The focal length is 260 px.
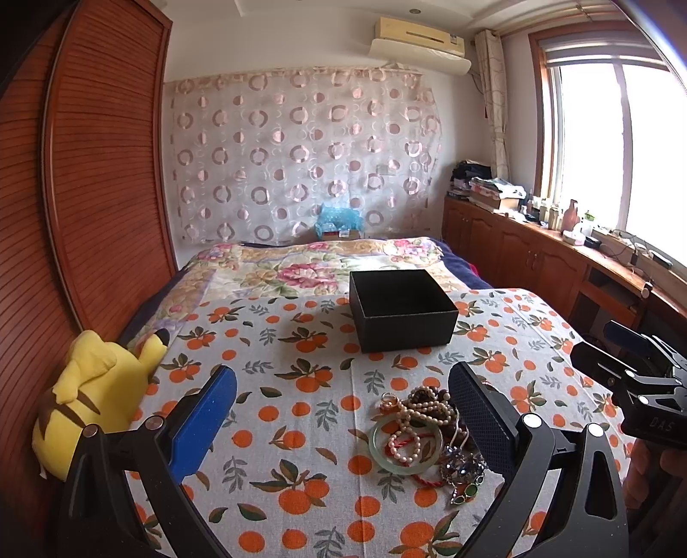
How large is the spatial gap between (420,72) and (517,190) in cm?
128.7

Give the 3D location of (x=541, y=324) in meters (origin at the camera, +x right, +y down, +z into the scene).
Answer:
(0.356, 0.058, 0.374)

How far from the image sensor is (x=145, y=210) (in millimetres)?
877

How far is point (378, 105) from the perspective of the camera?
1.73 m

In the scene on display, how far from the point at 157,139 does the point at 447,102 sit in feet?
7.29

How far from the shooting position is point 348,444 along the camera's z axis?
21.9cm

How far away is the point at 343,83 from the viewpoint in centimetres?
161.0

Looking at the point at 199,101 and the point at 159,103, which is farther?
the point at 199,101

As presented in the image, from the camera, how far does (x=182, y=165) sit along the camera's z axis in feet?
5.51

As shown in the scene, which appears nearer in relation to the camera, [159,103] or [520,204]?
[159,103]

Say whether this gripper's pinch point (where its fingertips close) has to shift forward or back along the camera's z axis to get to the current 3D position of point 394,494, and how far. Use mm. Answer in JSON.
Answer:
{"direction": "forward", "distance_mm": 41}

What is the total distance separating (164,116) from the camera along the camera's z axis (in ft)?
4.69

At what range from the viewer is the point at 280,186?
194.2 cm

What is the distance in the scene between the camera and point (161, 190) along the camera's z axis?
0.98 meters

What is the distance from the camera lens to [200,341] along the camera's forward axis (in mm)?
340

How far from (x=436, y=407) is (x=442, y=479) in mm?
75

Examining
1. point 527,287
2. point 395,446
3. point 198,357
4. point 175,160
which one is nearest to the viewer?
point 395,446

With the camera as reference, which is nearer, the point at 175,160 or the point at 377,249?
the point at 377,249

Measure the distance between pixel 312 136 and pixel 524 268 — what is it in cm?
178.9

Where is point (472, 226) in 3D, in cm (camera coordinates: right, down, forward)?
(101.5, -51.3, 185.9)

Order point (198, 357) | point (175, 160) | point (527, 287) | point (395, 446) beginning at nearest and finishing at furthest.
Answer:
point (395, 446), point (198, 357), point (527, 287), point (175, 160)

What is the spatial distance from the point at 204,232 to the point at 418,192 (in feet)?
6.12

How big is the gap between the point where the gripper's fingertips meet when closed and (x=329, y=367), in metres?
0.19

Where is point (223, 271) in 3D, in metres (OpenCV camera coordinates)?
(-0.576, -0.102, 1.186)

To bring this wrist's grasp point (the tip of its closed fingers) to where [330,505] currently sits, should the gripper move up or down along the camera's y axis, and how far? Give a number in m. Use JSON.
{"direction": "down", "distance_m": 0.139}

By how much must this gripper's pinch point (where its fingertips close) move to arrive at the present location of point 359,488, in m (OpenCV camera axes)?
(0.014, 0.131, 0.048)

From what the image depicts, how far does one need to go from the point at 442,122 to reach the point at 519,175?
80.6cm
